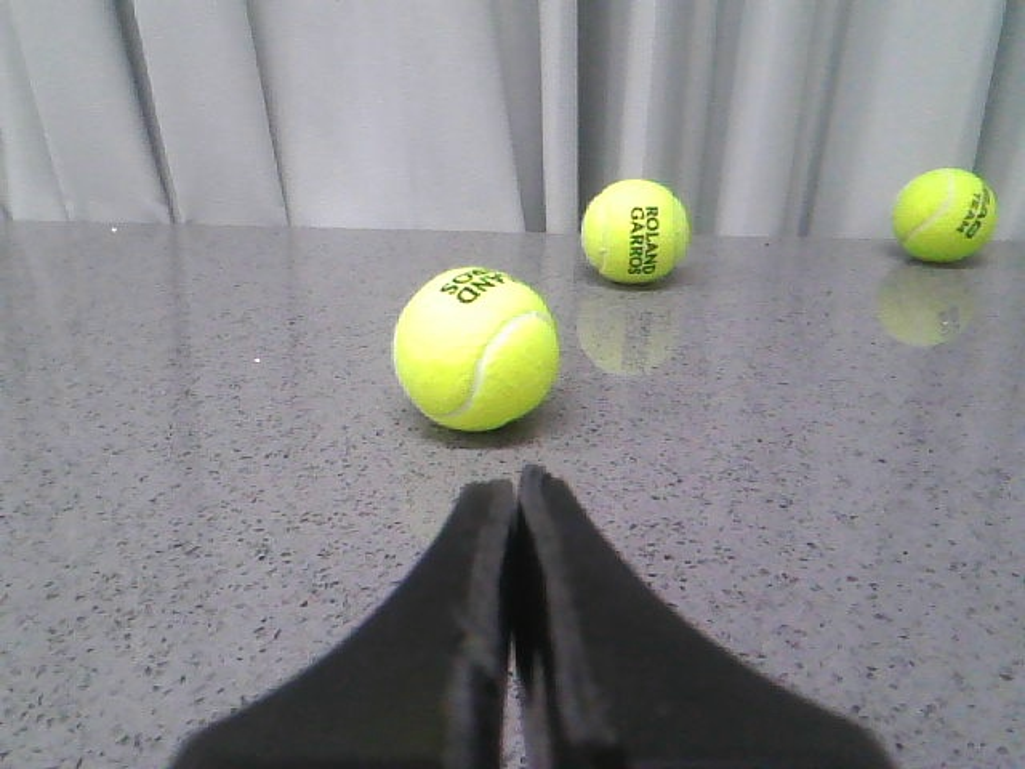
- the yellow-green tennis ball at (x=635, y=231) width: 2.7 inches
